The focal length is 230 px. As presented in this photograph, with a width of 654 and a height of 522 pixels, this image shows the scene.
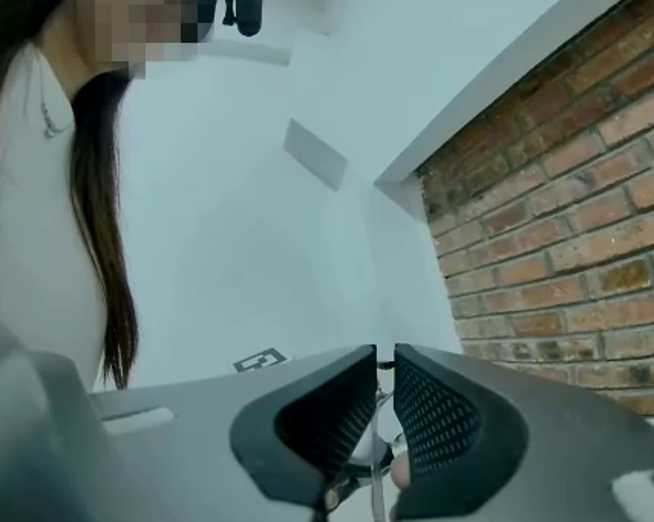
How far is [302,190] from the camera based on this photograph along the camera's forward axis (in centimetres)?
66.2

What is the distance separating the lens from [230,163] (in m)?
0.660

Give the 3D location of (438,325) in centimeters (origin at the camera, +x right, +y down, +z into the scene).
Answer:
(29.3, 18.2, 56.8)

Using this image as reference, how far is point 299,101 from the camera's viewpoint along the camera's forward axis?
2.435 feet

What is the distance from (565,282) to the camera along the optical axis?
0.905 ft

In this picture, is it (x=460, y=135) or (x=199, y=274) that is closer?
(x=460, y=135)

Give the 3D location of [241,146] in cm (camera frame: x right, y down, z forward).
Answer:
(-28.1, -34.5, 67.7)

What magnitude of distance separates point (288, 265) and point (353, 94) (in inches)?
21.70

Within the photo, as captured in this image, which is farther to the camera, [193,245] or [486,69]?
[193,245]

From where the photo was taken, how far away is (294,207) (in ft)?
2.126

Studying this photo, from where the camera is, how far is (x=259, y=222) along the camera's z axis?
0.629 meters

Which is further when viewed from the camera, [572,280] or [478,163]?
[478,163]

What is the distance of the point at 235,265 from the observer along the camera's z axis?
595mm

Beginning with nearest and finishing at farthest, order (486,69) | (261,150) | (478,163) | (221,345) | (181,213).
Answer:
(486,69), (478,163), (221,345), (181,213), (261,150)

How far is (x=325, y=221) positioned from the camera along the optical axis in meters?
0.647

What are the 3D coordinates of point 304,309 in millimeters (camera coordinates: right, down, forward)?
(-59, 122, 589)

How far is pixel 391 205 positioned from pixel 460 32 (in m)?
0.464

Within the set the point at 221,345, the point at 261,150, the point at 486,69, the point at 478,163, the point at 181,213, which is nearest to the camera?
the point at 486,69

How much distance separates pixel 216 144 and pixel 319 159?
0.328 meters

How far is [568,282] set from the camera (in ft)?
0.886

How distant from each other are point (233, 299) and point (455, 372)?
1.889 ft

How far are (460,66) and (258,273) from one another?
63.9cm

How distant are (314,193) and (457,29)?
21.21 inches
